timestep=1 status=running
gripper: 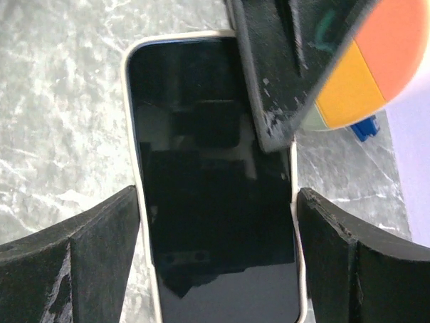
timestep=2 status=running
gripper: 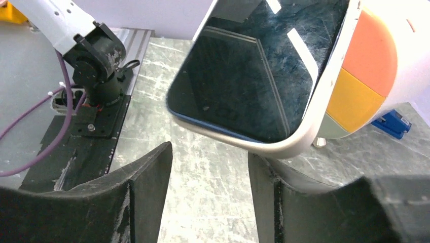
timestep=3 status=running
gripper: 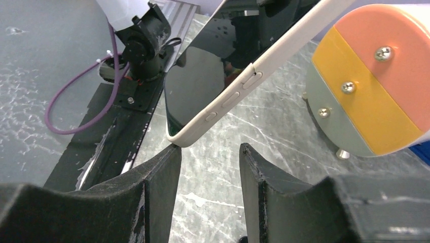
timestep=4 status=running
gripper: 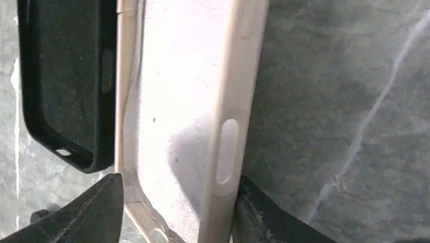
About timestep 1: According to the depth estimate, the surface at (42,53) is 0.340 m from the camera.
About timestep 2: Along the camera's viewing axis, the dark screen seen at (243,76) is 0.093 m out.
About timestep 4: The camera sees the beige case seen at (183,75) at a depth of 0.143 m.
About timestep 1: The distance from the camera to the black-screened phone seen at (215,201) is 0.147 m.
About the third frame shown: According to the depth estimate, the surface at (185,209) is 0.361 m from the camera.
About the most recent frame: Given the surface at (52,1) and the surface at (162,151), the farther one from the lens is the surface at (52,1).
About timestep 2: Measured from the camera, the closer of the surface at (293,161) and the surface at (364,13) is the surface at (364,13).
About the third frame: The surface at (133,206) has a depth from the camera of 0.066 m.
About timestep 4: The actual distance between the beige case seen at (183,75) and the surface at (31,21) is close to 0.126 m.
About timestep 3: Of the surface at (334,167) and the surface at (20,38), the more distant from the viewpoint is the surface at (20,38).
